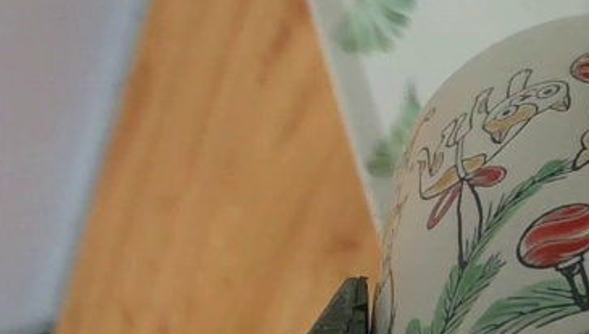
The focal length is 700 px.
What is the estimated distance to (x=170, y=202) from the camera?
52.8cm

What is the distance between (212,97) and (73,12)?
13.0cm

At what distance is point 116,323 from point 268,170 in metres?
0.230

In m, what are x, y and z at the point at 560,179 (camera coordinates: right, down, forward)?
(0.037, 0.002, 0.094)

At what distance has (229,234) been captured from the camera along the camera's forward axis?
0.485 metres

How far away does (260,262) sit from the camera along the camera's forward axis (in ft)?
1.522

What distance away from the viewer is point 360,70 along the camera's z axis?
0.386m

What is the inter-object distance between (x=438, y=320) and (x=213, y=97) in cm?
40.9

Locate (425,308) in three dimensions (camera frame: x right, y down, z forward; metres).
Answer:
(0.018, 0.019, 0.093)

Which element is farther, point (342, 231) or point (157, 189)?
point (157, 189)

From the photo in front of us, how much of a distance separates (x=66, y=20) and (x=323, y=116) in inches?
9.00

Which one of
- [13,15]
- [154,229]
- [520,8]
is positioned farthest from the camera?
[154,229]

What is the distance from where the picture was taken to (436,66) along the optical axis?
352 mm

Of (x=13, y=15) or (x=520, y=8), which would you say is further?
(x=13, y=15)

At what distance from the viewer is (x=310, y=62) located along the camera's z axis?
421mm

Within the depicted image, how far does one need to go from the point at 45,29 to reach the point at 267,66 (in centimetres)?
18.2

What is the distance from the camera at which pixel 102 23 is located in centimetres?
55.6

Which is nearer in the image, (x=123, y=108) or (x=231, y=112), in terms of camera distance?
(x=231, y=112)

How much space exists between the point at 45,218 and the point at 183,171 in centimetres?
18.2

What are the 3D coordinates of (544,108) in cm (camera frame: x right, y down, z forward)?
(4.2, -1.0, 11.3)

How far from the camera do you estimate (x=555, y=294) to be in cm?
7.6

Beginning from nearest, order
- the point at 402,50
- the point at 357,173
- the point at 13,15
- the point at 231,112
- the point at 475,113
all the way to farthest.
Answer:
the point at 475,113
the point at 402,50
the point at 357,173
the point at 231,112
the point at 13,15

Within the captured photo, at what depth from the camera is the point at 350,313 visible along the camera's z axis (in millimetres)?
116
